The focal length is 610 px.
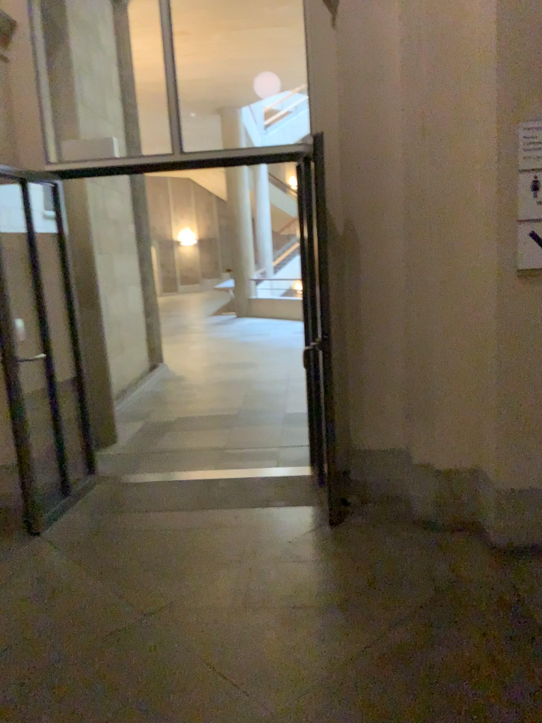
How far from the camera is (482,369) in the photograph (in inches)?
116

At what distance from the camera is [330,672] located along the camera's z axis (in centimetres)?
224

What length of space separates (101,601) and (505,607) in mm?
1788

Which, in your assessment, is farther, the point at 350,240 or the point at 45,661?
the point at 350,240

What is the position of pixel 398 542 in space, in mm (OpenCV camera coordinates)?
(654, 949, 3145)

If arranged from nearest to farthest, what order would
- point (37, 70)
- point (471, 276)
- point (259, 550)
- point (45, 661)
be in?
point (45, 661) → point (471, 276) → point (259, 550) → point (37, 70)

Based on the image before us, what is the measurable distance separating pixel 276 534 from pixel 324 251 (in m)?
1.57

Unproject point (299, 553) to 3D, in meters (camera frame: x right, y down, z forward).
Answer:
(0.14, 1.00, 3.11)

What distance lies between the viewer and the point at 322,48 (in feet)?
12.2

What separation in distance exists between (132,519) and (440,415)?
1.91 metres

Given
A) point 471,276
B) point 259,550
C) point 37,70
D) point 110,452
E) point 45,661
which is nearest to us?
point 45,661

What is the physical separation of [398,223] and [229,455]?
227cm

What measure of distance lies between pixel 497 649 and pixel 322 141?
2457 mm

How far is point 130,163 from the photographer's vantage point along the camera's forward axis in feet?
13.2

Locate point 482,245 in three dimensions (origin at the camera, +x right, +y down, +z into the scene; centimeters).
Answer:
(100, -54, 286)

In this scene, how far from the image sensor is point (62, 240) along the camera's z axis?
410 cm

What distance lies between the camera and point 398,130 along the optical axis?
314 centimetres

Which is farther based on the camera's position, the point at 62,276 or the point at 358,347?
the point at 62,276

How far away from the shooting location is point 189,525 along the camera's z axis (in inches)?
139

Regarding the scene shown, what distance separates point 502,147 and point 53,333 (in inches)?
115

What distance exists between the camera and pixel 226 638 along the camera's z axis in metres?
2.47

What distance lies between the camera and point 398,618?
2518mm

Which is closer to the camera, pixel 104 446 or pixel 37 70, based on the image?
pixel 37 70
